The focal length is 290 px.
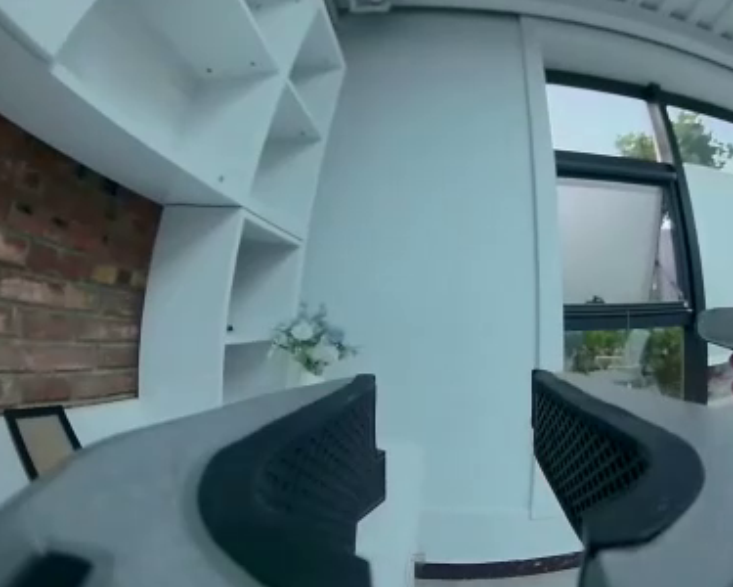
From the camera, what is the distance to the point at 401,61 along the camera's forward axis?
3.800 feet

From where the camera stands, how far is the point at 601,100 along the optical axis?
114.3 cm

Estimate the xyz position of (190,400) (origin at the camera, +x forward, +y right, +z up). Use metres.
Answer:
(0.565, -0.342, -0.211)

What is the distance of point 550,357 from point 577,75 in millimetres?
1703

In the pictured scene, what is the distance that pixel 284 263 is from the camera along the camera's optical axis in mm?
830

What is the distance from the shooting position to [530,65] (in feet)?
3.250

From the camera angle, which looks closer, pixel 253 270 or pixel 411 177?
pixel 253 270

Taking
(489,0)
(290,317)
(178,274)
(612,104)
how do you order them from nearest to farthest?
(178,274)
(290,317)
(489,0)
(612,104)

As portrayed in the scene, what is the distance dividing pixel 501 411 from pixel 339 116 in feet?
4.522

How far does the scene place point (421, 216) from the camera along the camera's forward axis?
1.067 m

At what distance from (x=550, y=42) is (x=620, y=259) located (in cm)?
131.6

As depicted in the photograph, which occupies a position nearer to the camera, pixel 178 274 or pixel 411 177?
pixel 178 274

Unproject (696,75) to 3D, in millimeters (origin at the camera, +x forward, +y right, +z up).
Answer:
(748, 1976, 1278)

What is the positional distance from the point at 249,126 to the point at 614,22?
6.192 feet

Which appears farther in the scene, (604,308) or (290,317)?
(604,308)

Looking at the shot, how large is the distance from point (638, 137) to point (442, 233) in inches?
56.23

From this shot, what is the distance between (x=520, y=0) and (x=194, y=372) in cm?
199.4

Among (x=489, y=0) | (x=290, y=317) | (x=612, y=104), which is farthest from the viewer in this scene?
(x=612, y=104)

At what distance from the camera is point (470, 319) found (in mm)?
997

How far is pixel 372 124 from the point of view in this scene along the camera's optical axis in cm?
115.7

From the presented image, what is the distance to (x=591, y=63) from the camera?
1.061 metres

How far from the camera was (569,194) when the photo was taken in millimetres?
1252

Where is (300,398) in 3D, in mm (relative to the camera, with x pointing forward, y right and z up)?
(87, -19, -30)
